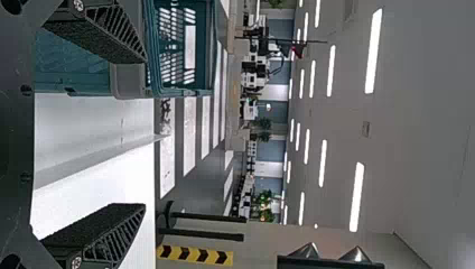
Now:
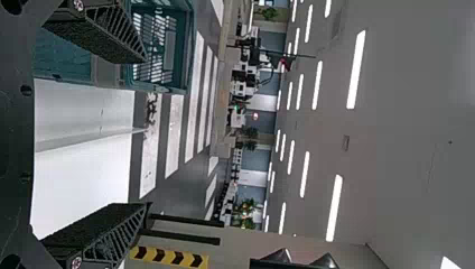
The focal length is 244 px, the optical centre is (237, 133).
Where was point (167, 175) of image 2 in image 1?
[185, 173]
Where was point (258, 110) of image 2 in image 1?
[269, 100]
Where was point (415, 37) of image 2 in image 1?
[440, 11]
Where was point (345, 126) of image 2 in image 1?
[364, 111]
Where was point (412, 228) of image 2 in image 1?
[446, 215]
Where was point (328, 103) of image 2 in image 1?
[344, 89]
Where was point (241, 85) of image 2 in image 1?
[252, 77]
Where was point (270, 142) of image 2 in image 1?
[284, 133]
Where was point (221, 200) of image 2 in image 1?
[238, 192]
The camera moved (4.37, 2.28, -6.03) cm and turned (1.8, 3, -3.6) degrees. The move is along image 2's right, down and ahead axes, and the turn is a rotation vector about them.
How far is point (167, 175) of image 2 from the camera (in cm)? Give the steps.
In image 1: (185, 173)
Lens distortion: small
Corrected for the turn = (185, 173) rotated by (-1.8, -3, 3.6) degrees = (168, 178)
Disparity in y = 178 - 175 = 3 px, too small to triangulate
Estimated depth ≈ 333.8 cm
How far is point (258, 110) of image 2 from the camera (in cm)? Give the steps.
In image 1: (269, 100)
Lens distortion: small
Corrected for the turn = (269, 100) rotated by (-1.8, -3, 3.6) degrees = (258, 110)
Disparity in x = 258 - 258 = 0 px, too small to triangulate
Estimated depth ≈ 1426.8 cm
